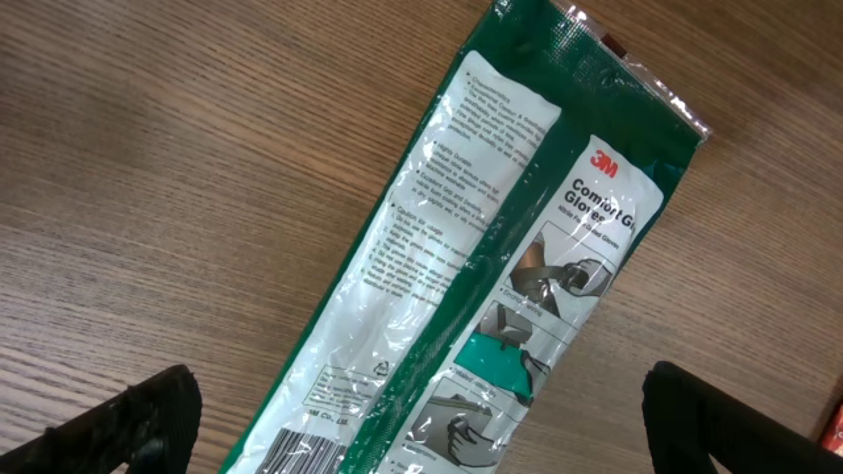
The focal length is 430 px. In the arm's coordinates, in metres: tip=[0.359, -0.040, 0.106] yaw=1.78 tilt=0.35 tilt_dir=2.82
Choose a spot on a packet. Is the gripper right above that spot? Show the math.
Packet: at (557, 138)
Spot straight below the gripper: (378, 276)
Error right in the image ≈ 0.084 m
Error up in the image ≈ 0.064 m
Image right, in the arm's axes = (cos(yaw), sin(yaw)) = (cos(1.78), sin(1.78)) = (-0.208, 0.978)
Image up, in the arm's axes = (-sin(yaw), cos(yaw)) = (-0.978, -0.208)
Move = error right × image right + error up × image up = 0.084 × (-0.208, 0.978) + 0.064 × (-0.978, -0.208) = (-0.080, 0.069) m
Goal = tip + move = (0.359, -0.040) + (-0.080, 0.069) = (0.279, 0.029) m
Length of the move = √((-0.080)² + 0.069²) = 0.106 m
Lined up (within 0.02 m)? 0.106 ≥ 0.02, so no
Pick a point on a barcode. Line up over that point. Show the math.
Barcode: at (303, 453)
Spot straight below the gripper: (378, 276)
Error right in the image ≈ -0.037 m
Error up in the image ≈ -0.087 m
Image right, in the arm's axes = (cos(yaw), sin(yaw)) = (cos(1.78), sin(1.78)) = (-0.208, 0.978)
Image up, in the arm's axes = (-sin(yaw), cos(yaw)) = (-0.978, -0.208)
Move = error right × image right + error up × image up = -0.037 × (-0.208, 0.978) + (-0.087) × (-0.978, -0.208) = (0.093, -0.018) m
Goal = tip + move = (0.359, -0.040) + (0.093, -0.018) = (0.452, -0.058) m
Length of the move = √(0.093² + (-0.018)²) = 0.095 m
Lined up before the move (within 0.02 m)? 0.095 ≥ 0.02, so no
